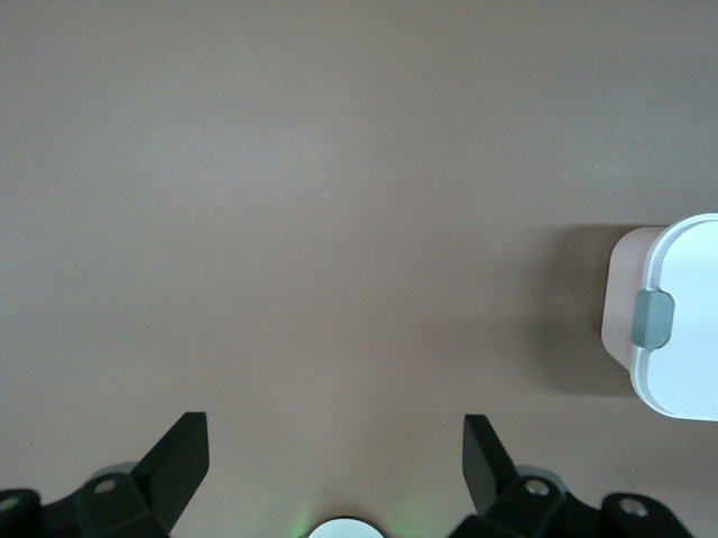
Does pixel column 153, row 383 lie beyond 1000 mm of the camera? No.
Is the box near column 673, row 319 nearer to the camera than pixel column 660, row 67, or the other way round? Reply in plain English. The box near column 673, row 319 is nearer the lens.
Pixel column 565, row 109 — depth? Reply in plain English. The camera is 592 mm from pixel column 565, row 109.
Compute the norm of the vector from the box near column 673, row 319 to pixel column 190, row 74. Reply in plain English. Around 689 mm, point to point.
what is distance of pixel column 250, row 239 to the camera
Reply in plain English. Around 644 mm.
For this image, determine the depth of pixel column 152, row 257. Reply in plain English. Its depth is about 656 mm.
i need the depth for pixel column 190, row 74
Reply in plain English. I'd say 611 mm.
